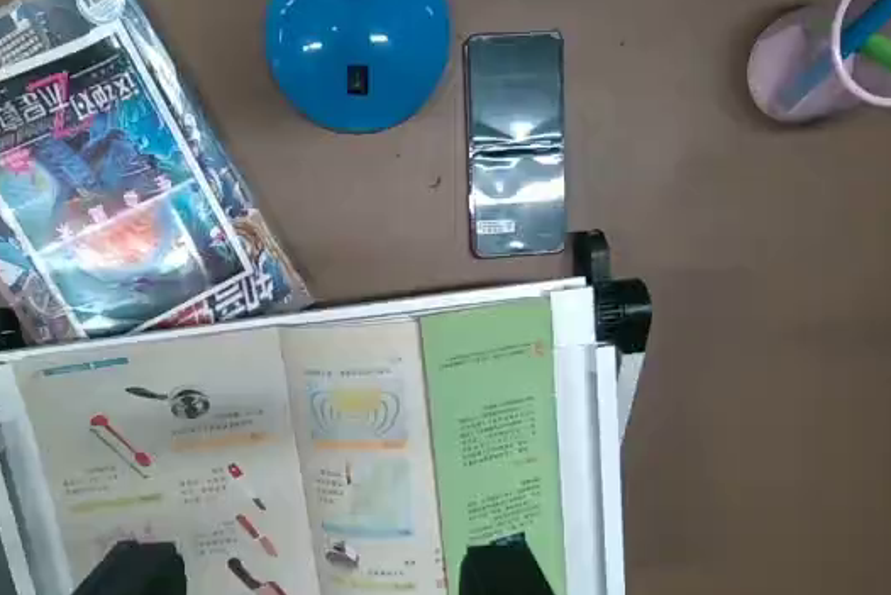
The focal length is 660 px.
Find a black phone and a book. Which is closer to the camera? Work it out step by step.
Black phone: at (514, 68), depth ≈ 49.6 cm
Book: at (320, 467), depth ≈ 41.2 cm
Depths: 41.2 < 49.6
Closer: book
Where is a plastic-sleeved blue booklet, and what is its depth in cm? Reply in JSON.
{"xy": [53, 131], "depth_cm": 47.5}
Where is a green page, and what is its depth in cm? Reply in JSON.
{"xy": [487, 353], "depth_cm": 39.4}
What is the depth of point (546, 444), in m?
0.42
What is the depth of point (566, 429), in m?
0.44
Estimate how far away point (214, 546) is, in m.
0.44
